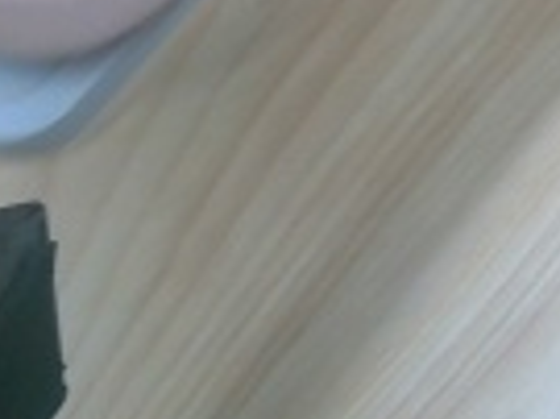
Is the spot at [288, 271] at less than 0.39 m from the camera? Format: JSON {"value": true}
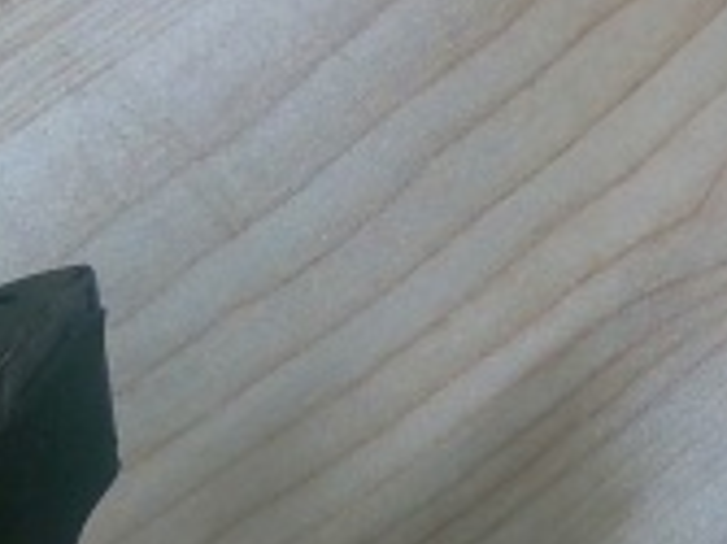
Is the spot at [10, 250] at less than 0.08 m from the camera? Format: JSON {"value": false}
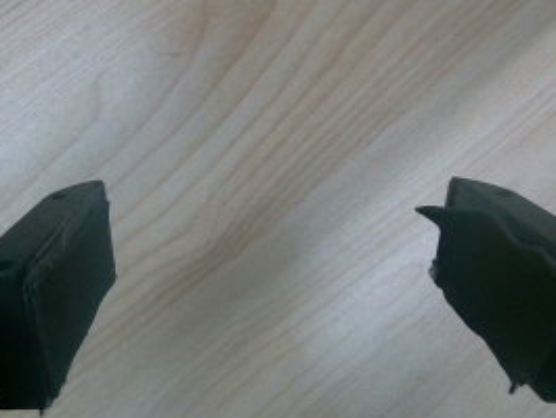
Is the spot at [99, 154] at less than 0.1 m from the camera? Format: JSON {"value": false}
